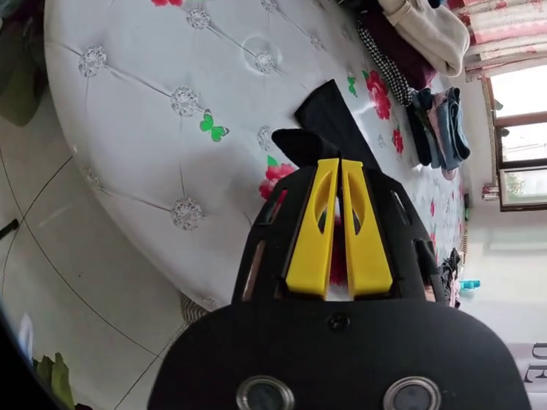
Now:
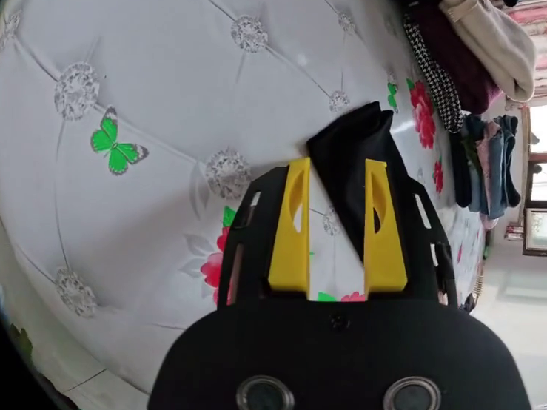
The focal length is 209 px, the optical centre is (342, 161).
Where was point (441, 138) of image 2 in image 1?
[397, 111]
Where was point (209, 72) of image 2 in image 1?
[250, 88]
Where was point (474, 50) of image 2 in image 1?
[412, 43]
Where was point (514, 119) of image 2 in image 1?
[457, 90]
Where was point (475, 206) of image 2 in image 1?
[436, 163]
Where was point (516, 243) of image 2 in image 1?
[493, 202]
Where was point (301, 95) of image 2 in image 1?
[296, 94]
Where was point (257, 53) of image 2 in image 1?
[271, 74]
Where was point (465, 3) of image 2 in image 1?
[400, 10]
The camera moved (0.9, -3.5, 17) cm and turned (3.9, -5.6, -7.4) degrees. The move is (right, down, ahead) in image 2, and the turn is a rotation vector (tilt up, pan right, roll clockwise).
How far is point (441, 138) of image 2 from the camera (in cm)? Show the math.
Same point in image 1: (397, 111)
Lens distortion: too large to triangulate
Depth by eye ≈ 56.1 cm
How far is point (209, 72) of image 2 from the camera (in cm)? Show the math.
Same point in image 1: (250, 88)
Lens distortion: too large to triangulate
Depth by eye ≈ 13.8 cm
